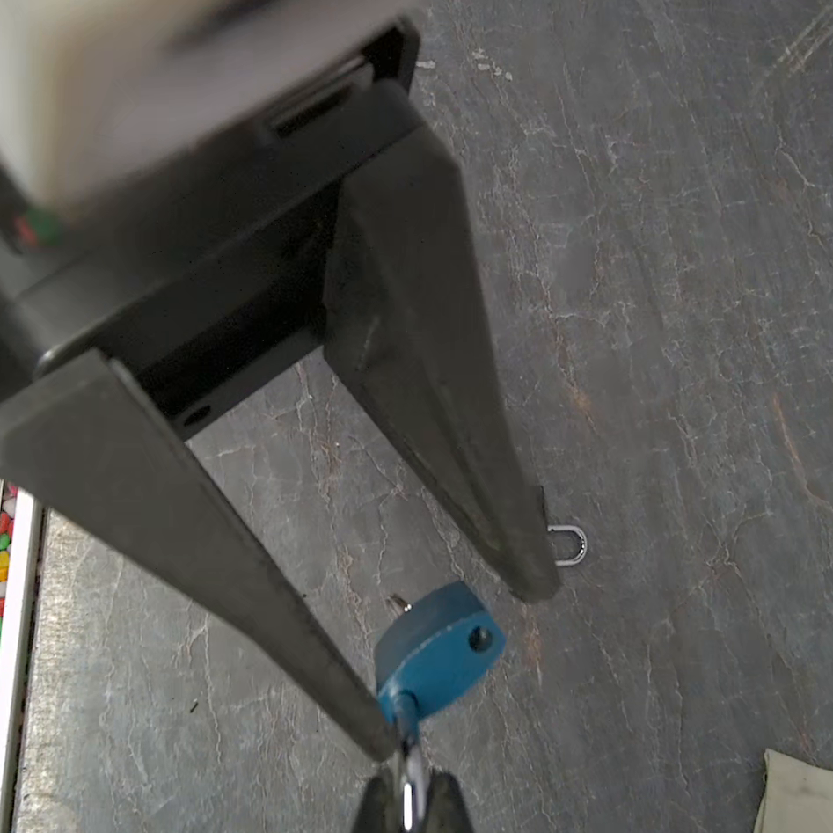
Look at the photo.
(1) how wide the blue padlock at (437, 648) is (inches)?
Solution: 0.7 inches
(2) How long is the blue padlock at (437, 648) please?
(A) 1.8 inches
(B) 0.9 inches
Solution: (B) 0.9 inches
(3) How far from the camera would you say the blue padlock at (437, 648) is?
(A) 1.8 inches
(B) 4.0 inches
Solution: (B) 4.0 inches
